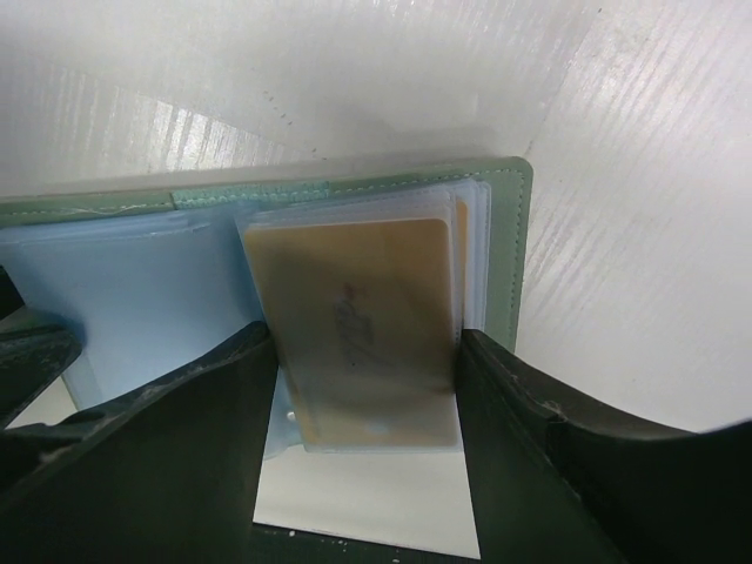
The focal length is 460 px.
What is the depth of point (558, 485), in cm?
6.6
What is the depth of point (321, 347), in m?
0.131
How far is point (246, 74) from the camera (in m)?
0.125
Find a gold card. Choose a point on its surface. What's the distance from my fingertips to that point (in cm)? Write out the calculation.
Where the fingertips would meet: pixel (365, 336), depth ≈ 14.9 cm
Gold card: pixel (356, 294), depth ≈ 12.2 cm
Ahead = object depth − fingertip depth = 12.2 − 14.9 = -2.7 cm
Right of the fingertips ≈ -0.2 cm
Down from the fingertips ≈ -1.4 cm
Distance = √(ahead² + right² + down²) = √((-2.7)² + (-0.2)² + (-1.4)²) = 3.0 cm
